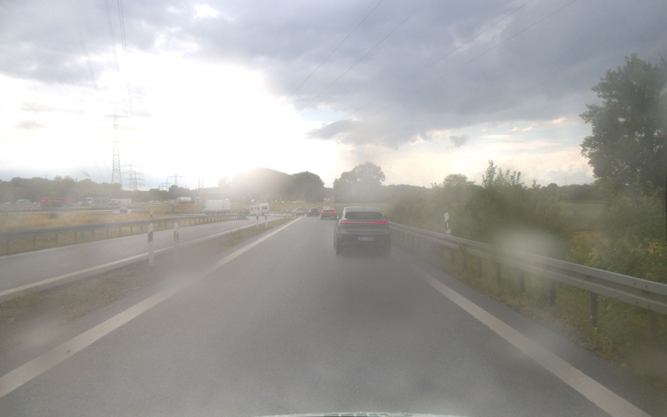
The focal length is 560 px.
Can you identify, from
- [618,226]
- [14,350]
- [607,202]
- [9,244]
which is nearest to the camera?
[14,350]

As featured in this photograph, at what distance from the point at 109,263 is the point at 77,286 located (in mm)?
4146

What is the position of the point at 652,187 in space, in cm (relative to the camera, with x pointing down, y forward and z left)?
(-31, 992, -554)

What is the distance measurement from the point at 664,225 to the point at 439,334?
439 cm

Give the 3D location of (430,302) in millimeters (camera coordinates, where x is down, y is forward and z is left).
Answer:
(1522, 9221, -1509)

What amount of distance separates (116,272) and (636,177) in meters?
11.3

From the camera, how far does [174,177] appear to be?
15.2 m

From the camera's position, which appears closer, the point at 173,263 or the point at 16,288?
the point at 16,288

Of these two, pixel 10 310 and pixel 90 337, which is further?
pixel 10 310

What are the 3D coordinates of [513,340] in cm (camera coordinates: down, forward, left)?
(151, 655, -204)

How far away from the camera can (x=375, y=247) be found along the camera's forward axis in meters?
16.9

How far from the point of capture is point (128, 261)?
16.1m

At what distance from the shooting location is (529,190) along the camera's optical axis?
1763cm

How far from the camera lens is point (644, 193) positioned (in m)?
9.72

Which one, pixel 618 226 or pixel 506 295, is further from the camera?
pixel 618 226

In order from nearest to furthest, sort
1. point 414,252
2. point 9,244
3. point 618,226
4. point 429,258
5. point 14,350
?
point 14,350
point 618,226
point 429,258
point 414,252
point 9,244

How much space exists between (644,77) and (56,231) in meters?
78.9

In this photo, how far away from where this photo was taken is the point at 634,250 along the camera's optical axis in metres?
10.4

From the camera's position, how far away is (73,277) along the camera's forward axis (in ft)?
41.0

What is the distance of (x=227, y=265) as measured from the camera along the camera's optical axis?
15025 millimetres

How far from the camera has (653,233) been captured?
8.71 meters

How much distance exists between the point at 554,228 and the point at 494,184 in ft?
21.5

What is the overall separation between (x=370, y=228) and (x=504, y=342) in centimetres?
1036
